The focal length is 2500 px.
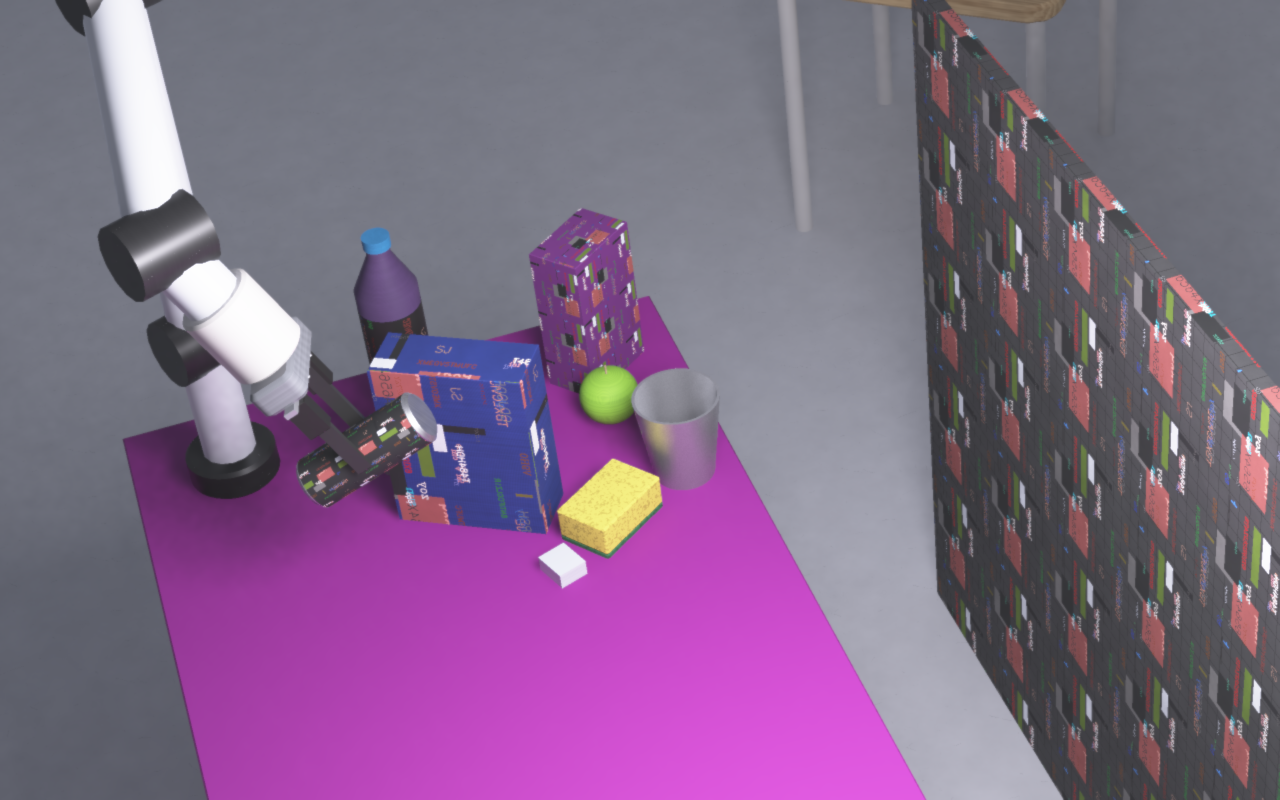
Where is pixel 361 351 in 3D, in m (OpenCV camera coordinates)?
(-0.425, -0.074, 3.814)

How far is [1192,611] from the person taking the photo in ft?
7.86

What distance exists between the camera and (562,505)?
8.215ft

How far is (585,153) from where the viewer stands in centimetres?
417.7

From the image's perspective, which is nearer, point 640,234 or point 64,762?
point 64,762

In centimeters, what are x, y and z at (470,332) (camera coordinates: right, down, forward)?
(-25.9, -10.3, 382.2)

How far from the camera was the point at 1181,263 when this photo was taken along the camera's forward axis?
376.6cm

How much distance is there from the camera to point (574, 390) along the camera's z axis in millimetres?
2703

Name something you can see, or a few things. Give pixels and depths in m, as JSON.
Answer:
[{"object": "block", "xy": [562, 565], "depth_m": 2.467}, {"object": "can", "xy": [375, 442], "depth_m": 2.318}]

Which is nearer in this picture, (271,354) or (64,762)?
(271,354)

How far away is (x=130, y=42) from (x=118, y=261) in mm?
206

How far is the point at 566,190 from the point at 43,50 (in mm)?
1171

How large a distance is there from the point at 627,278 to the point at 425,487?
1.087ft

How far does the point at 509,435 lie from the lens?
2455 mm

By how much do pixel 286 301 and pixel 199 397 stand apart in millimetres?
1385

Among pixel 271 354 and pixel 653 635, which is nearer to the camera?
pixel 271 354

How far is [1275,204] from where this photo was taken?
12.656 ft

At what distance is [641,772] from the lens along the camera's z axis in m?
2.26
